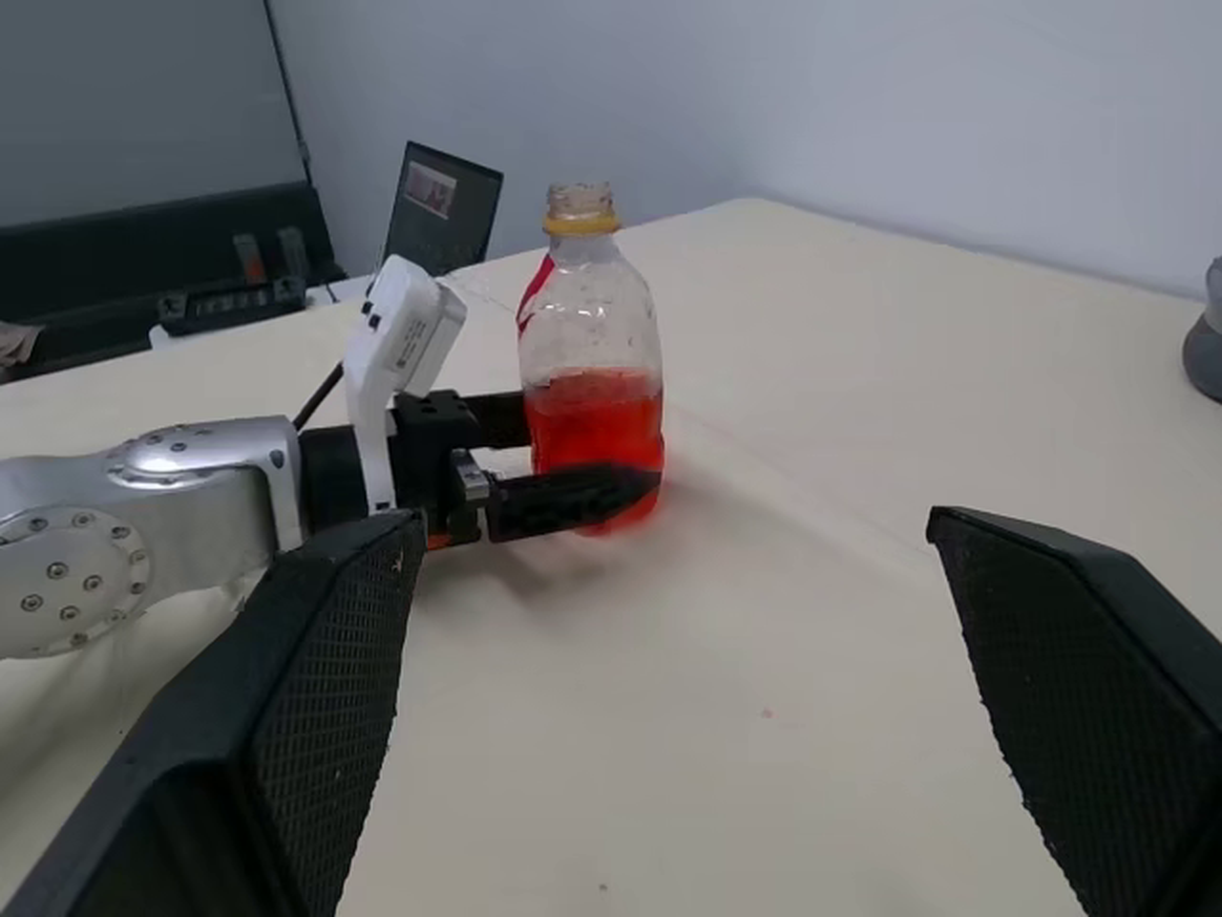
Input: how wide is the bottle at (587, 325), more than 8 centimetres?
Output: No.
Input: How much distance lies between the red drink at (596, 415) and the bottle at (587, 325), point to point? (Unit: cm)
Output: Roughly 3.8 centimetres.
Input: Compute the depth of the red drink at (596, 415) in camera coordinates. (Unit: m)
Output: I'd say 0.312 metres.
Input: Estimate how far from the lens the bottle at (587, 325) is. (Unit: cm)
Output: Maybe 29.5 centimetres.
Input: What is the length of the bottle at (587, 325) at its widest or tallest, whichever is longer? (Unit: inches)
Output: Looks like 4.4 inches.
